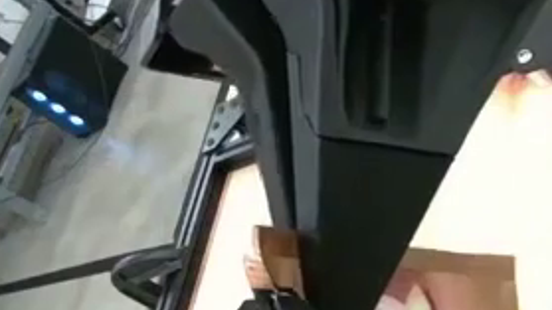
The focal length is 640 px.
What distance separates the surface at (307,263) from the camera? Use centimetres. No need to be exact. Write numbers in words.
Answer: Twelve centimetres.
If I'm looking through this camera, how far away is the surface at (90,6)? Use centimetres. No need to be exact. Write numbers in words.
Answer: Four hundred seventeen centimetres.
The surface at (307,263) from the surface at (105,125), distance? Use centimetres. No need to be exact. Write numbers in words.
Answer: Three hundred sixty-four centimetres.
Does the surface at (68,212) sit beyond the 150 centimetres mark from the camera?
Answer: Yes.
